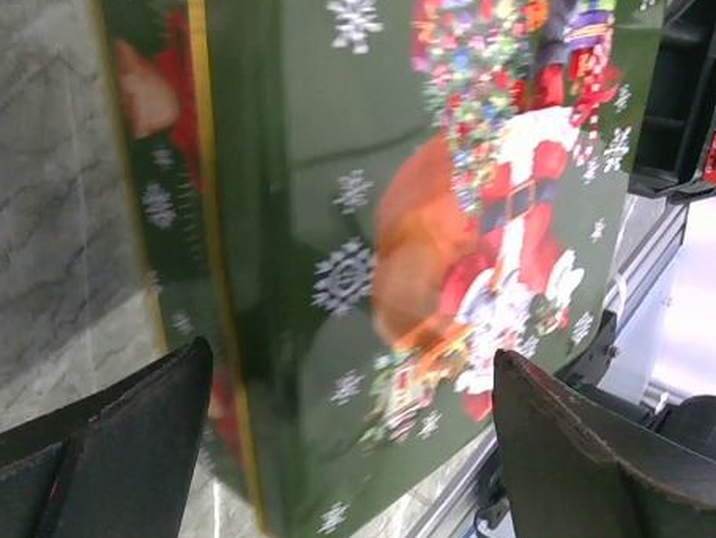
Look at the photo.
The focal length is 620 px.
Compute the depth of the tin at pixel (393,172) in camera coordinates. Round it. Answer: 5 inches
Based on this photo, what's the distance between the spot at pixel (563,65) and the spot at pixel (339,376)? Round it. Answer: 4 inches
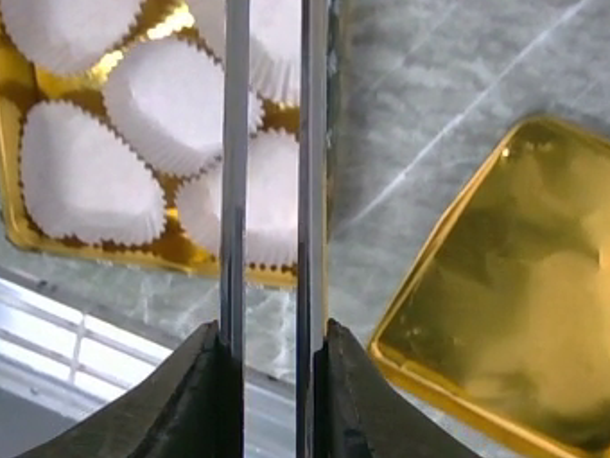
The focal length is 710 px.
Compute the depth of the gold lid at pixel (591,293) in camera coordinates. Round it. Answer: 15 inches
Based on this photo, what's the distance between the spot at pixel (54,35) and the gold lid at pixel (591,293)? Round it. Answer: 12 inches
